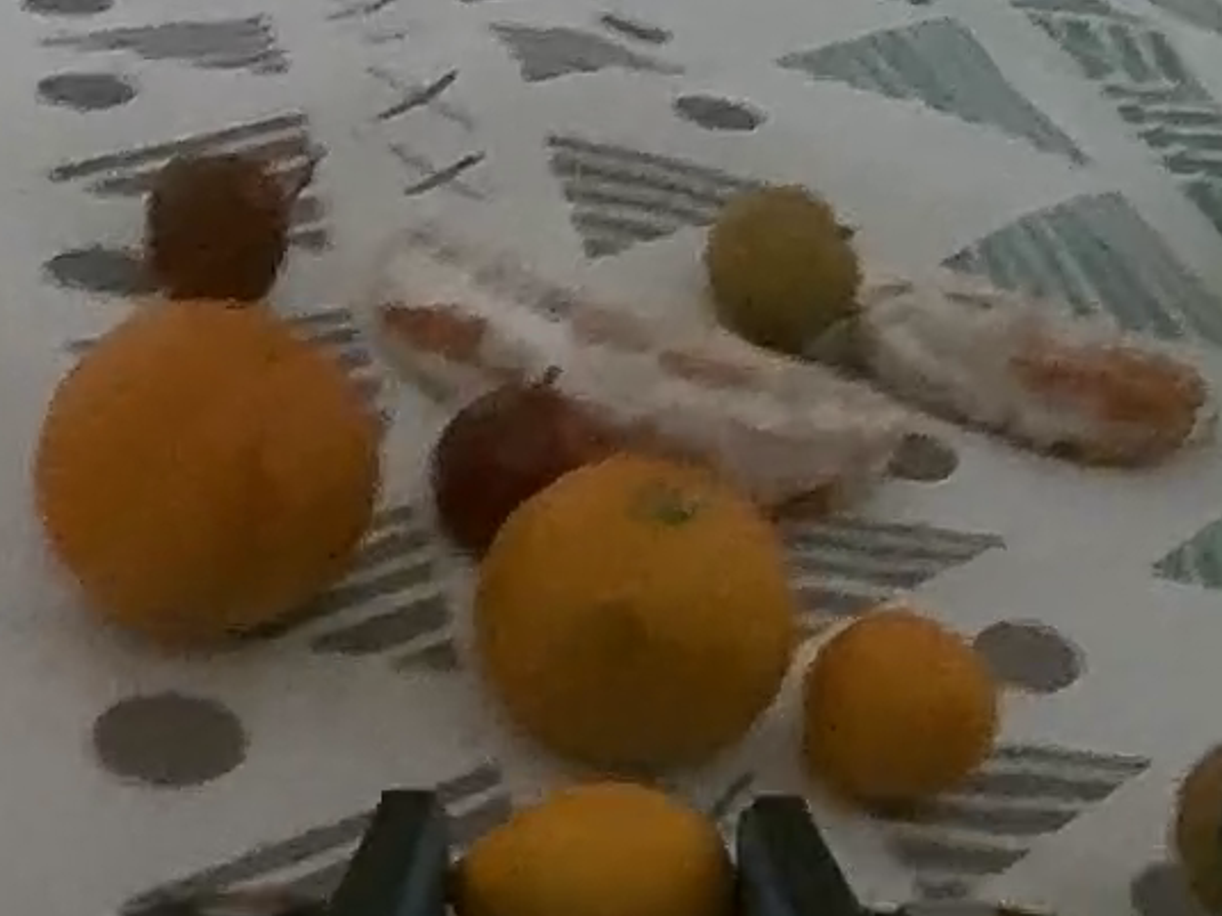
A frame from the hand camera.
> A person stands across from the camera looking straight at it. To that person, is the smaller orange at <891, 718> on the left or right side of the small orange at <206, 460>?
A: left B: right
A
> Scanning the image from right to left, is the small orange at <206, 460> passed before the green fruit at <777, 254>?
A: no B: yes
A
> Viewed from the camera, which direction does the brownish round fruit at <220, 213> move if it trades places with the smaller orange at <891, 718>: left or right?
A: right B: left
A
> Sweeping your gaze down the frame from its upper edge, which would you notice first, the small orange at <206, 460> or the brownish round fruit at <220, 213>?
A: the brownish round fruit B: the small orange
A
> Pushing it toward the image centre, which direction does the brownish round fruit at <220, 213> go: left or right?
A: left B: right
B
